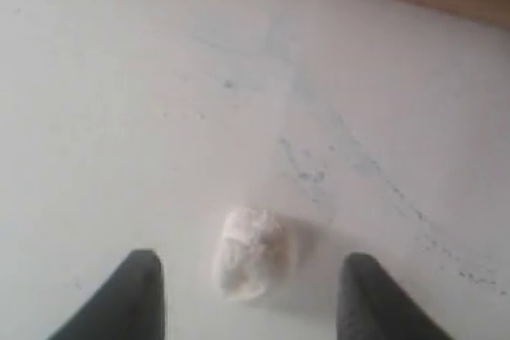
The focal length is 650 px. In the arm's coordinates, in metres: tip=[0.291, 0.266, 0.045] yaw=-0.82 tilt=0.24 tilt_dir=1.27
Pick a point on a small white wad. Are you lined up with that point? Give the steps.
Small white wad: at (252, 251)
Where the gripper would land: (263, 243)
Offset right in the picture ≈ -0.003 m
Offset up in the picture ≈ -0.002 m
Picture right, in the arm's axes = (cos(yaw), sin(yaw)) = (cos(-0.82), sin(-0.82)) = (0.682, -0.731)
Picture up, in the arm's axes = (-sin(yaw), cos(yaw)) = (0.731, 0.682)
Move = offset right × picture right + offset up × picture up = -0.003 × (0.682, -0.731) + (-0.002) × (0.731, 0.682) = (-0.004, 0.001) m
Goal = tip + move = (0.291, 0.266) + (-0.004, 0.001) = (0.287, 0.267) m
Length of the move = √((-0.004)² + 0.001²) = 0.004 m
Lined up (within 0.02 m)? 0.004 < 0.02, so yes
